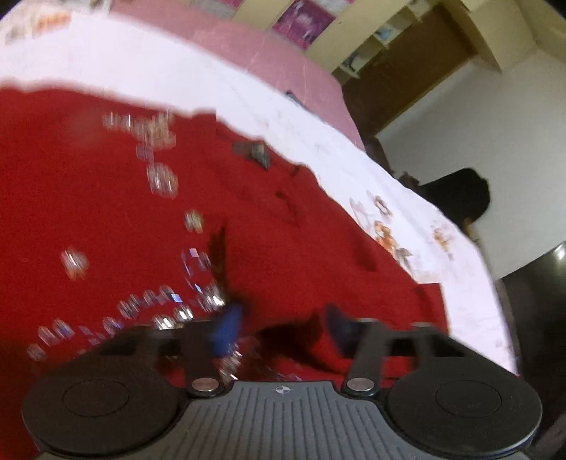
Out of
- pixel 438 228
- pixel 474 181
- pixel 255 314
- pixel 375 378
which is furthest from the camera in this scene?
pixel 474 181

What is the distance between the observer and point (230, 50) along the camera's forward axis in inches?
32.27

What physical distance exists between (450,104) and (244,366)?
325.1cm

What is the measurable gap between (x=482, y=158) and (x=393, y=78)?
142.5cm

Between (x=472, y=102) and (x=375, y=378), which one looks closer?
(x=375, y=378)

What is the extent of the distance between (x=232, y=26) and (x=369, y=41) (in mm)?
1876

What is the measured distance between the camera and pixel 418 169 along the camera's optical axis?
2.504 m

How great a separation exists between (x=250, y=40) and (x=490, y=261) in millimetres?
2220

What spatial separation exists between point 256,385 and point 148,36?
389mm

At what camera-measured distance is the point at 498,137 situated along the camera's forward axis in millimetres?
1683

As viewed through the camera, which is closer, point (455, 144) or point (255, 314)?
point (255, 314)

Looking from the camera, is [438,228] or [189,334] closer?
[189,334]

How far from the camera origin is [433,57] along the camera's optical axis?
2.121 meters

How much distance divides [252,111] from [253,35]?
1.314m

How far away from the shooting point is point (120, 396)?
5.1 cm

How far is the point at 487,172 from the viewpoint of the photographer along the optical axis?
1779 millimetres

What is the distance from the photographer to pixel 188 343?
82 millimetres

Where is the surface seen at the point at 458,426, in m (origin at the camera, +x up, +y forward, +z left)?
(-0.042, 0.041, -0.041)

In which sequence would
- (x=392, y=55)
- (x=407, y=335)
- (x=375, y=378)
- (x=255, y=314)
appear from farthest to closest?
(x=392, y=55) > (x=255, y=314) > (x=407, y=335) > (x=375, y=378)

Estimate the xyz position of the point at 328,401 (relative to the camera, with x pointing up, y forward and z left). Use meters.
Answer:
(-0.038, 0.058, -0.011)

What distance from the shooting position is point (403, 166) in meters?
2.690

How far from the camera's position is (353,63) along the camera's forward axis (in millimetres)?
2342

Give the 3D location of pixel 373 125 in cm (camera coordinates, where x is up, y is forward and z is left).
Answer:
(158.2, 309.6, -118.3)
